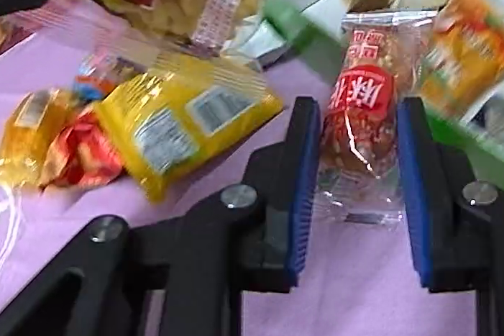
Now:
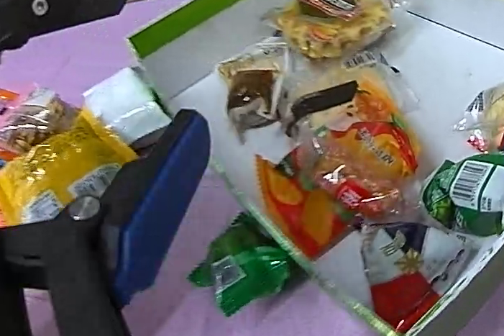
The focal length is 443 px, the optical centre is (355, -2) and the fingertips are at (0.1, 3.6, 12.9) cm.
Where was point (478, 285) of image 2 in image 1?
out of view
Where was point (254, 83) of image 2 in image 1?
[372, 4]
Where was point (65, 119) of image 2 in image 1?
[172, 47]
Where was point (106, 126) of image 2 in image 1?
[219, 49]
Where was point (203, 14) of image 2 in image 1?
out of view
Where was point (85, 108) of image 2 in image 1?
[192, 37]
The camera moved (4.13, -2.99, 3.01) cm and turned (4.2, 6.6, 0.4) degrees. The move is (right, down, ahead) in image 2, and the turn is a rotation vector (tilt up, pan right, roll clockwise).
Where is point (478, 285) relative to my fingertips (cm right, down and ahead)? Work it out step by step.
In image 1: out of view, so can't triangulate
Depth by eye ≈ 13.0 cm
Right of the camera ≈ 4.4 cm
Down from the camera ≈ 10.3 cm
Offset = (right, down, depth) - fingertips = (4.4, 10.3, 13.0) - (0.1, 3.6, 12.9) = (4.3, 6.7, 0.1) cm
Would closing now pinch that exact spot? no
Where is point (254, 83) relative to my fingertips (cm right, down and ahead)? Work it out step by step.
In image 1: (372, 4)
Lens distortion: small
Corrected for the turn = (372, 4) rotated by (-4.2, -6.6, -0.4) degrees = (321, 37)
Disparity in x = 321 - 254 = 67 px
Pixels from centre = 321 - 355 = -34 px
Depth = (focal length * move right - pixels from centre * move ahead) / disparity = (443 * 4.13 - (-34) * 3.01) / 67 = (1829.59 - (-102.34)) / 67 = 1931.93 / 67 = 28.8 cm
Right of the camera ≈ -6.8 cm
Down from the camera ≈ 5.7 cm
Offset = (right, down, depth) - fingertips = (-6.8, 5.7, 28.8) - (0.1, 3.6, 12.9) = (-6.9, 2.1, 15.9) cm
Would closing now pinch that exact spot? no
